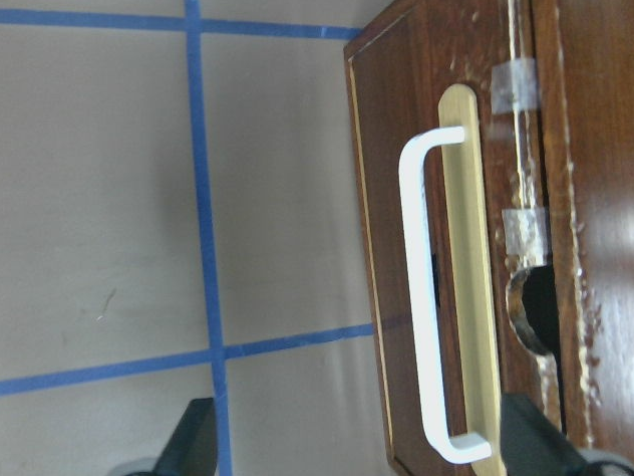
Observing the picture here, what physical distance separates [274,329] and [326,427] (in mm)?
95

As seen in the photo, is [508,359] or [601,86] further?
[508,359]

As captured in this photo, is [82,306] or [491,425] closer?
[491,425]

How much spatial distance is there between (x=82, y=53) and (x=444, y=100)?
244mm

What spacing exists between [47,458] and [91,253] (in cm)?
14.4

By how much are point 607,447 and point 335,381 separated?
0.722 feet

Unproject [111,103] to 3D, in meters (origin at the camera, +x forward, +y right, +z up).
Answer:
(0.324, -0.142, 0.093)

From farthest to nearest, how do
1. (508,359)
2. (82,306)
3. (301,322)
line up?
(301,322)
(82,306)
(508,359)

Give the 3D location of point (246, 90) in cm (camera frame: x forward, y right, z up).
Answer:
(35.1, -5.3, 11.1)

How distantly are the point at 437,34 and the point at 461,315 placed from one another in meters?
0.15

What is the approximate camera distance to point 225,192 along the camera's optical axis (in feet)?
1.15

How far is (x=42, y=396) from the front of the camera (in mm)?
317

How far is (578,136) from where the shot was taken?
182mm

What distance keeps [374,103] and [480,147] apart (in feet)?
0.42

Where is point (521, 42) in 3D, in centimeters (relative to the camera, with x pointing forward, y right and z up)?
(19.4, 8.5, 8.2)

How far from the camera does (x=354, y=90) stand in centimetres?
36.2

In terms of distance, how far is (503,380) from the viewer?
226 mm

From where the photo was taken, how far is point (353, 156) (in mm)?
378

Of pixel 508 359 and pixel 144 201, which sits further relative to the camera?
pixel 144 201

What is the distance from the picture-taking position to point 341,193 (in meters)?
0.38

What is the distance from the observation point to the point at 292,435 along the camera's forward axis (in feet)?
1.23

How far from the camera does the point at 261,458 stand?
0.37 metres

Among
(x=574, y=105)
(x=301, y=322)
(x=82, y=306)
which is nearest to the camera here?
(x=574, y=105)
